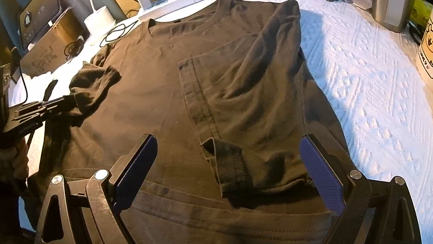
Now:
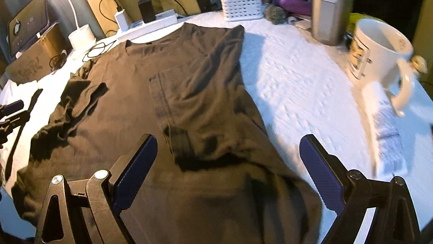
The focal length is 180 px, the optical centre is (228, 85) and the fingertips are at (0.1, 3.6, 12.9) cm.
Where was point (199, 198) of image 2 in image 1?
out of view
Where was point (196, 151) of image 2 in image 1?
[256, 180]
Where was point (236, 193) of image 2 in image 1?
[312, 242]
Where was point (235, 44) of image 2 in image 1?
[293, 22]
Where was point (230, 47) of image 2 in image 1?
[287, 25]
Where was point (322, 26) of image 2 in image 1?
[391, 8]
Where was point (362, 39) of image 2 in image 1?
out of view
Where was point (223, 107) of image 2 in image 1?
[290, 111]
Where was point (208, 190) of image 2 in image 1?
[274, 237]
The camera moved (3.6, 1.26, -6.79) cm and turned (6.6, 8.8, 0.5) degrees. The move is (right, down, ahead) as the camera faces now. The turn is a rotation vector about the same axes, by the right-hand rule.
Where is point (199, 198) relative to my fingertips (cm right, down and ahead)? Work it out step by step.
Match in image 1: out of view, so can't triangulate
Depth by eye ≈ 13.8 cm
Right of the camera ≈ -2.6 cm
Down from the camera ≈ 10.1 cm
Offset = (right, down, depth) - fingertips = (-2.6, 10.1, 13.8) - (0.1, 3.6, 12.9) = (-2.7, 6.5, 0.9) cm
Between the fingers? no
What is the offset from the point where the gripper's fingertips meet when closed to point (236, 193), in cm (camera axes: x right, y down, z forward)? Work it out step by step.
Match in image 1: (312, 242)
Lens distortion: too large to triangulate
Depth by eye ≈ 13.6 cm
Right of the camera ≈ 0.7 cm
Down from the camera ≈ 9.3 cm
Offset = (right, down, depth) - fingertips = (0.7, 9.3, 13.6) - (0.1, 3.6, 12.9) = (0.6, 5.7, 0.7) cm
Between the fingers? no
